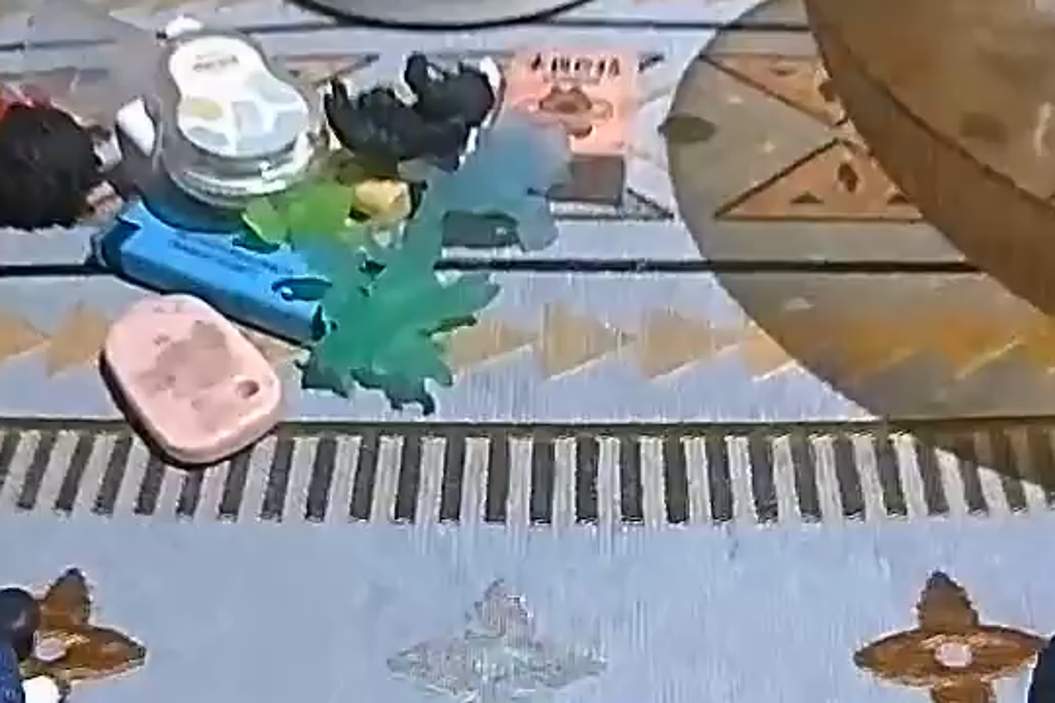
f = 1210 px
To blur out the pink eraser for privacy, which half of the image should I blur, right or left? -> left
Which border of the image, left or right, is nearer to the pink eraser? -> left
